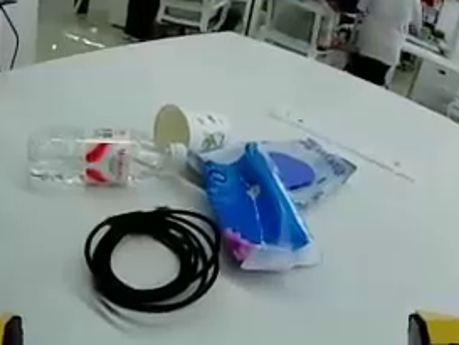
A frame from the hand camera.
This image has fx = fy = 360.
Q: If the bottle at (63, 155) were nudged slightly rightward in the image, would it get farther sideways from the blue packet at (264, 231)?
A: no
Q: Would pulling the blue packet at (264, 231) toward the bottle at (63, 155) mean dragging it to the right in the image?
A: no
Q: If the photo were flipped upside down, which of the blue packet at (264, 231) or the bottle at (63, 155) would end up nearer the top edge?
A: the blue packet
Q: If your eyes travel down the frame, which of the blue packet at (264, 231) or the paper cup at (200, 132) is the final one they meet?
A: the blue packet
